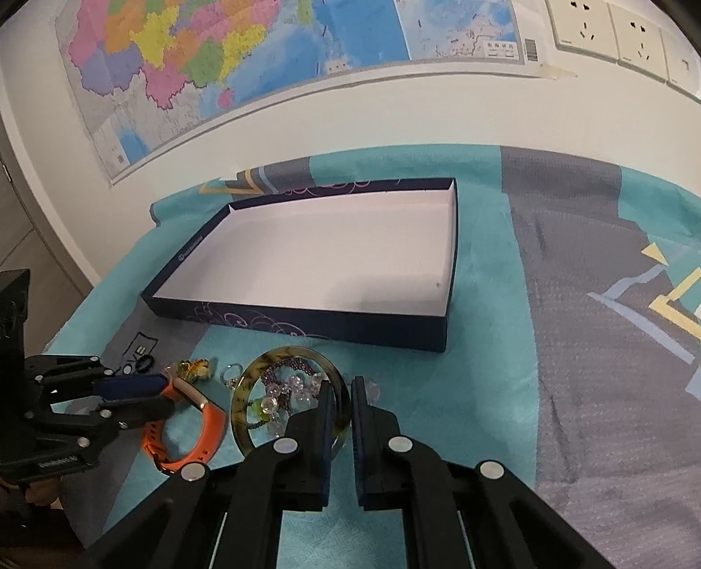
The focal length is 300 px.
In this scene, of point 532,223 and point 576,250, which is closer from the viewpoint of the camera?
point 576,250

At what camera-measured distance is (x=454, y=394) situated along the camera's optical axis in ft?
0.482

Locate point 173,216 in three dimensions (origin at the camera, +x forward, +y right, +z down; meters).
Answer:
(0.542, -0.377, -0.155)

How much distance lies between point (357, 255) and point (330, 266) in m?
0.026

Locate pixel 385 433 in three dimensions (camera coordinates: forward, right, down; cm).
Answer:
(8.4, 1.1, 4.6)

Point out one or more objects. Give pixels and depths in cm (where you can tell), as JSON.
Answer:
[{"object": "bangle", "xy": [246, 391]}, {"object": "shallow cardboard box", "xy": [337, 327], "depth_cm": 18.2}, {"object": "wall map", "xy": [240, 55]}, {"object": "cloth", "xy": [578, 367], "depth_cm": 13.3}]

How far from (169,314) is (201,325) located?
4.9 centimetres

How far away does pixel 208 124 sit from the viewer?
1.331 ft

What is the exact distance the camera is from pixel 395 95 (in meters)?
0.310

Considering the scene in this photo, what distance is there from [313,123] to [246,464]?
0.410m

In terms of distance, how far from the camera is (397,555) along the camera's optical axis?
8.9cm

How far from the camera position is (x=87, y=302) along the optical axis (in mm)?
378

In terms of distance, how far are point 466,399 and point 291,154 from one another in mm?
403

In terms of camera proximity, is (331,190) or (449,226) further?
(331,190)

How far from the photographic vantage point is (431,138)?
33.3cm

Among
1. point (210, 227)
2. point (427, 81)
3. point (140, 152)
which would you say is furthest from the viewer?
point (140, 152)

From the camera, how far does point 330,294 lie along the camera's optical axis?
9.07 inches

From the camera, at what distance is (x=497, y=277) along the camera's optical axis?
20.3 centimetres
